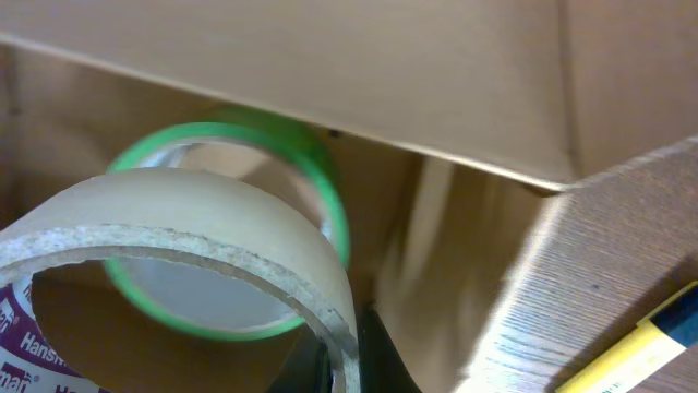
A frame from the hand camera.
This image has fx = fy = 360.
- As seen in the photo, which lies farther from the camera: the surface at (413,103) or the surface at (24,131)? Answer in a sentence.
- In this photo, of the surface at (413,103) and the surface at (24,131), the more distant one is the surface at (24,131).
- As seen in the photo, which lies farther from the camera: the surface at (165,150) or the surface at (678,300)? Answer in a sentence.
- In this photo, of the surface at (165,150) and the surface at (678,300), the more distant one is the surface at (678,300).
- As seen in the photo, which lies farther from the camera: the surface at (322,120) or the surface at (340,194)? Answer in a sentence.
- In this photo, of the surface at (322,120) and the surface at (340,194), the more distant one is the surface at (340,194).
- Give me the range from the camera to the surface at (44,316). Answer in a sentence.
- The photo places the surface at (44,316) at a depth of 0.097 meters.
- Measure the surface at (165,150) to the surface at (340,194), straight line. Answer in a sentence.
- From the surface at (165,150) to the surface at (340,194) it is 0.085 meters.
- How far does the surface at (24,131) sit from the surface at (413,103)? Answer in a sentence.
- Taking depth into account, the surface at (413,103) and the surface at (24,131) are 0.185 meters apart.
